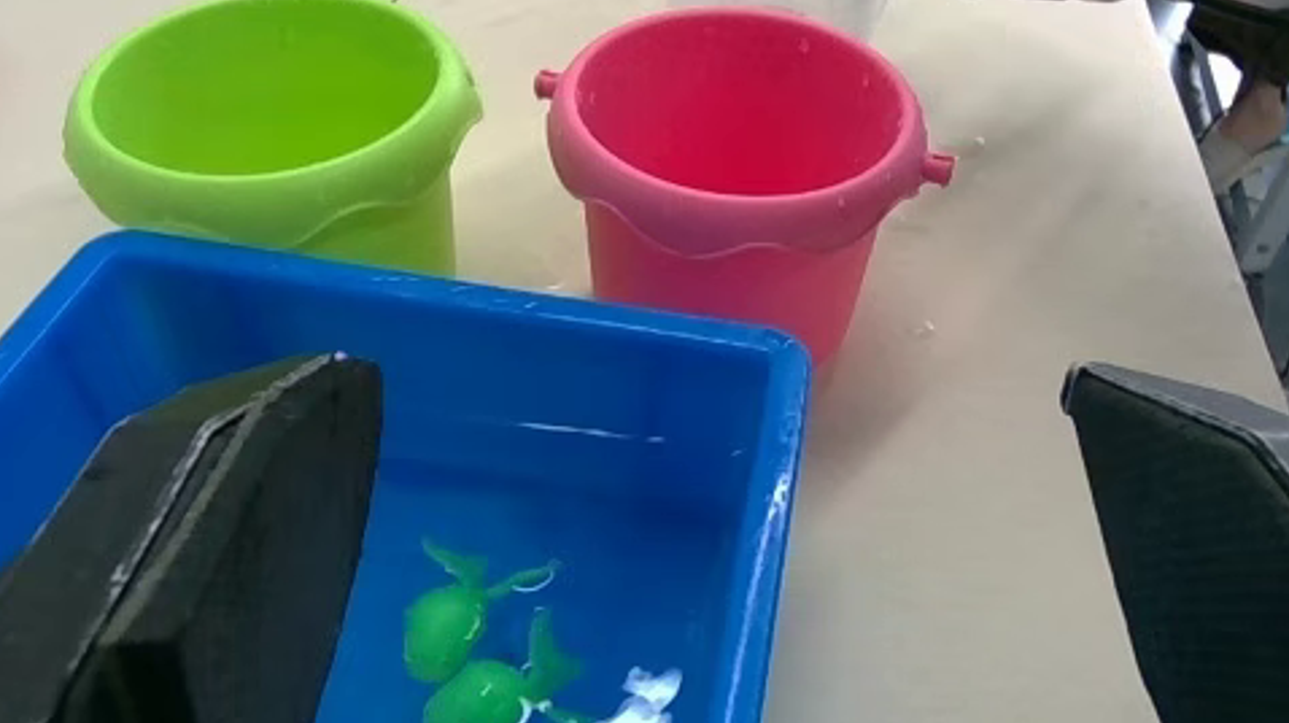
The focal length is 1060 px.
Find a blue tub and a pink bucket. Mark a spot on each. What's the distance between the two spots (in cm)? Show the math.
Blue tub: pixel (616, 443), depth ≈ 27.8 cm
Pink bucket: pixel (737, 147), depth ≈ 37.3 cm
Offset across the image ≈ 10.2 cm
Depth offset = 37.3 − 27.8 = 9.5 cm
Total distance = √(offset across the image² + depth offset²) = √(10.2² + 9.5²) = 13.9 cm
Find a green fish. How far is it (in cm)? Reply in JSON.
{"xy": [443, 624], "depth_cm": 26.2}
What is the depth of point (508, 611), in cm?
27.7
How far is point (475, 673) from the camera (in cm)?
25.3
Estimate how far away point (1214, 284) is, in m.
0.422
